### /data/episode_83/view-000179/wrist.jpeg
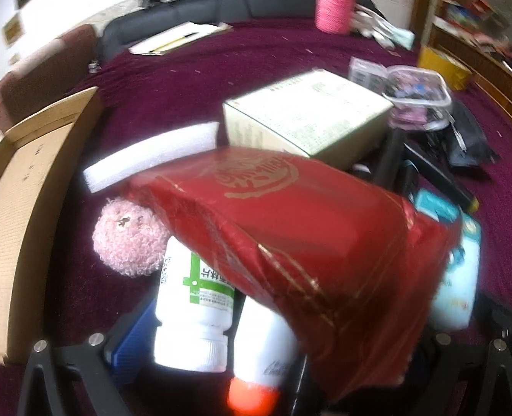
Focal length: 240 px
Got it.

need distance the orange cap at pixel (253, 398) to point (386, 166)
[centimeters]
14.2 cm.

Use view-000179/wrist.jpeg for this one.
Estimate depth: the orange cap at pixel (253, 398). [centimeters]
6.8 cm.

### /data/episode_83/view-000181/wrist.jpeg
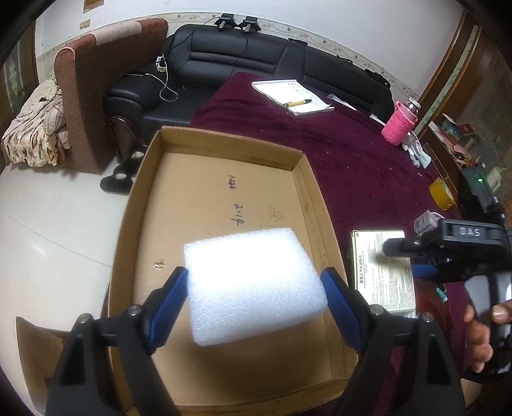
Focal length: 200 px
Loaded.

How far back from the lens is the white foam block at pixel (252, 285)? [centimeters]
10.4 cm.

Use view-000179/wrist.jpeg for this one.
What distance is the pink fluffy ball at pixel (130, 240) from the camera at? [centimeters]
10.2 cm.

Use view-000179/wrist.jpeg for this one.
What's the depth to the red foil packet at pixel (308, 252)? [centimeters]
6.4 cm.

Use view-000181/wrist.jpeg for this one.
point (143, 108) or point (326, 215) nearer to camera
Point (326, 215).

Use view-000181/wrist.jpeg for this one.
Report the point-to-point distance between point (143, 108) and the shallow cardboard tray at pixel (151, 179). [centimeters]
98.2 cm.

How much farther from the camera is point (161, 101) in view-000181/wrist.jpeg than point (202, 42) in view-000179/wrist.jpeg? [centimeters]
55.2 cm.

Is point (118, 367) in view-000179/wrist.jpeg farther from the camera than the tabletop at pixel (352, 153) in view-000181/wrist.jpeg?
No.

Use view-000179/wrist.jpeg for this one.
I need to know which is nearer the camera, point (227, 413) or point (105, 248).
Point (227, 413).

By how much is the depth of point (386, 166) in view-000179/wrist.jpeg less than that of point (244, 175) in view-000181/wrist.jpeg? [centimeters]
13.3 cm.

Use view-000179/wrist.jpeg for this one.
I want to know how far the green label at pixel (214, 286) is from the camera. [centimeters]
8.7 cm.

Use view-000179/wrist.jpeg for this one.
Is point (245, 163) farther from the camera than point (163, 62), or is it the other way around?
Point (163, 62).

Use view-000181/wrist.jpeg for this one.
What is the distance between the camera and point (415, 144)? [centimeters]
49.7 cm.

